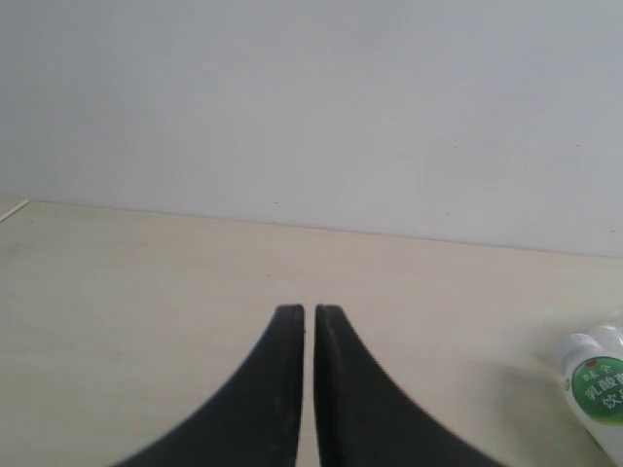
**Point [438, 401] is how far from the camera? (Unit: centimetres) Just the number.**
41.1

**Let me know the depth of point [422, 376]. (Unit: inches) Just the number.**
17.3

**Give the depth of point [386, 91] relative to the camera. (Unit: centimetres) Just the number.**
60.9

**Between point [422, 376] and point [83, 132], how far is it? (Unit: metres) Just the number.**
0.526

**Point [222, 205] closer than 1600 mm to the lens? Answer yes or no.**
yes

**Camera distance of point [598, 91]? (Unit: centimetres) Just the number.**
60.0

